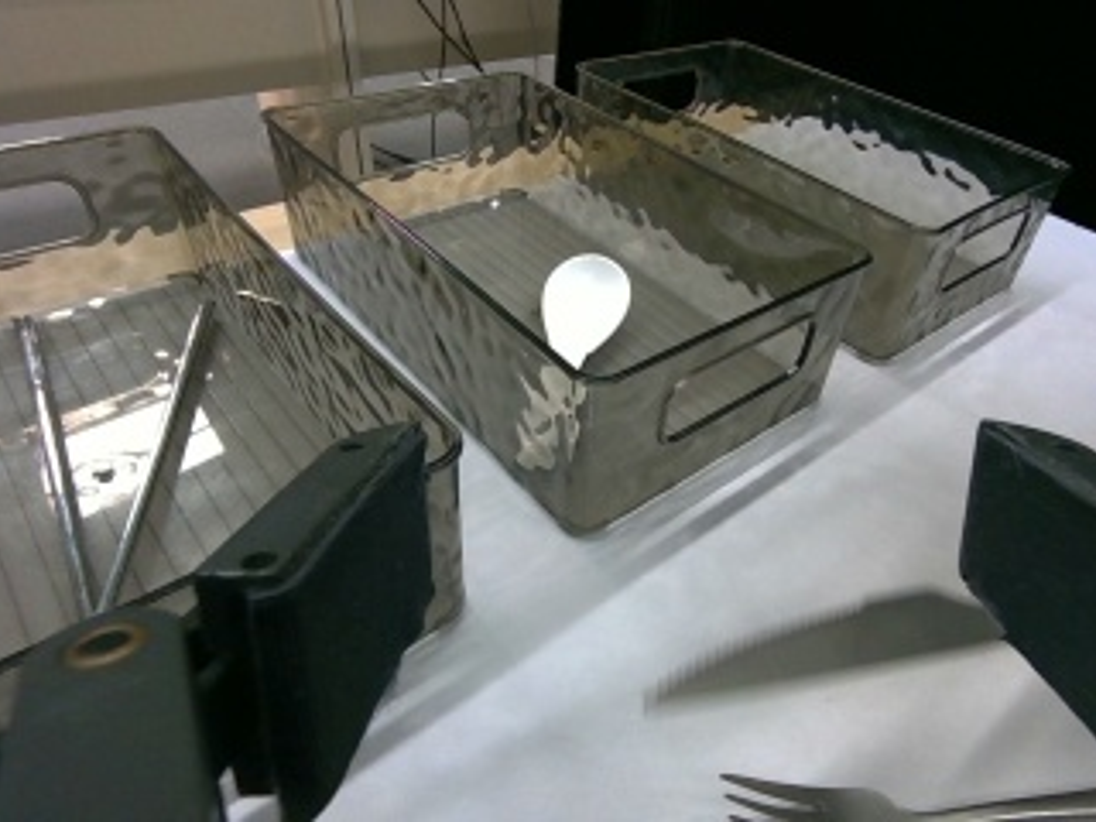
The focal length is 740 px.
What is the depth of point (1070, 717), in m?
0.24
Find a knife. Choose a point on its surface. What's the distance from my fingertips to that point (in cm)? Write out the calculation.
Where the fingertips would meet: pixel (708, 454), depth: about 11.2 cm
Knife: pixel (864, 625), depth: about 25.7 cm
Ahead = object depth - fingertip depth = 25.7 - 11.2 = 14.5 cm
Right of the fingertips: about 6.8 cm
Down from the fingertips: about 6.8 cm
Straight-line distance = sqrt(ahead^2 + right^2 + down^2) = sqrt(14.5^2 + 6.8^2 + 6.8^2) = 17.4 cm
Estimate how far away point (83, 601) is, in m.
0.23
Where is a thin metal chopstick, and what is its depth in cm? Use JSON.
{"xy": [200, 333], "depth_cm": 33.6}
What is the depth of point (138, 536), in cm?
25.3
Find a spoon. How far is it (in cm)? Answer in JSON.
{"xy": [587, 285], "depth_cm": 36.8}
